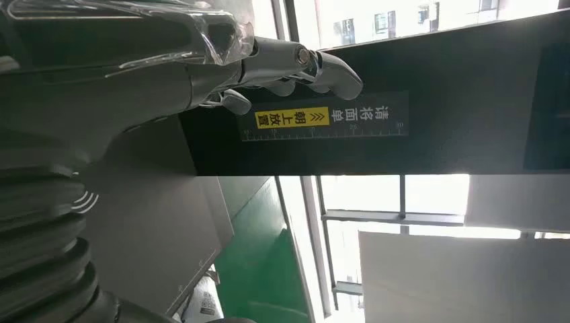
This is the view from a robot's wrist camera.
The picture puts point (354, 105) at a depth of 329 mm.
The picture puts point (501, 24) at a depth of 255 mm.
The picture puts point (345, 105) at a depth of 332 mm.
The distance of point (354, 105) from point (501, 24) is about 147 mm.
